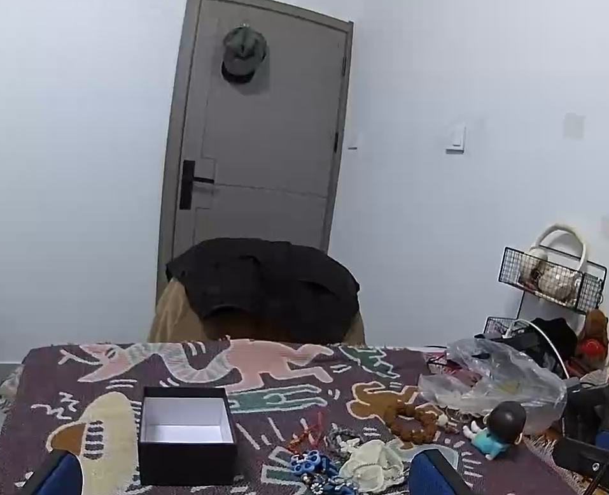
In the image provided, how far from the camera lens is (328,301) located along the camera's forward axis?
97.4cm

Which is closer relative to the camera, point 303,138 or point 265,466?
point 265,466

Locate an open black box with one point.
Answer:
(186,443)

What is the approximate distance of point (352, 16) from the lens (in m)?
1.97

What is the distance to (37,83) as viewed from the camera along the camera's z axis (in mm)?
1391

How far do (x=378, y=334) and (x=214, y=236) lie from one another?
0.91m

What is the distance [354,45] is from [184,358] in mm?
1959

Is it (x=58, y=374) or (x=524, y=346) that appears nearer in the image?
(x=58, y=374)

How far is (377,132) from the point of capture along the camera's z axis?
1793mm

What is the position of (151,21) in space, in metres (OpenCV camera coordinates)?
(-0.654, -1.132, 1.565)

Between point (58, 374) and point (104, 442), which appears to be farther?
point (58, 374)

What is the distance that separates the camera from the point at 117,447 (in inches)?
14.88

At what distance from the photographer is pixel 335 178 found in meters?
2.12

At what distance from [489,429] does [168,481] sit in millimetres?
447

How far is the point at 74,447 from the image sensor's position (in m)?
0.35

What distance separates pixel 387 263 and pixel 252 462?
1.35m

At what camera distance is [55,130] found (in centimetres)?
147.5

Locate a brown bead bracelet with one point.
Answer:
(415, 414)

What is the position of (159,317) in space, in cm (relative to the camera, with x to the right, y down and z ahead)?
(-34.9, 16.3, 88.8)
